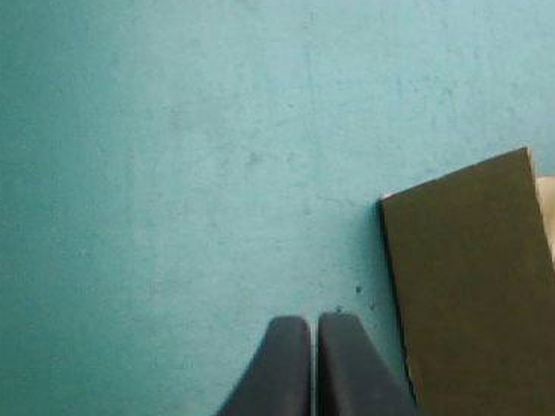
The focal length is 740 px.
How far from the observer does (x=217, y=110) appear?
0.348 m

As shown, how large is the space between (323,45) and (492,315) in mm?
158

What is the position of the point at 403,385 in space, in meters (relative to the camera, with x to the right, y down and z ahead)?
(0.058, 0.081, 0.343)

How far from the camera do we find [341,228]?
0.350 meters

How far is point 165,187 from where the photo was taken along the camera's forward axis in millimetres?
336

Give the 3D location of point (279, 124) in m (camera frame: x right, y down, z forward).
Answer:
(0.001, -0.040, 0.353)

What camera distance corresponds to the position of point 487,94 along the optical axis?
0.382 metres

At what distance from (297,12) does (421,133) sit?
3.39 inches

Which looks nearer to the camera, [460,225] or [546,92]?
[460,225]

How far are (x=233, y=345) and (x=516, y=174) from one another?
0.142 meters

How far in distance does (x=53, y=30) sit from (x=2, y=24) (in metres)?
0.021

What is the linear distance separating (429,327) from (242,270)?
0.086 metres

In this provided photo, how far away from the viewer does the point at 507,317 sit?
0.279m

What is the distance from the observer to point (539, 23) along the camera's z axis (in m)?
0.398

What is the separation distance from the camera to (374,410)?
0.286 feet

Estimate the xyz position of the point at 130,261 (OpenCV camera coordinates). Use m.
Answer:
(-0.063, 0.023, 0.327)

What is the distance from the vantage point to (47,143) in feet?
1.077

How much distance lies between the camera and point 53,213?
0.324 metres

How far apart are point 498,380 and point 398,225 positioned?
85 millimetres
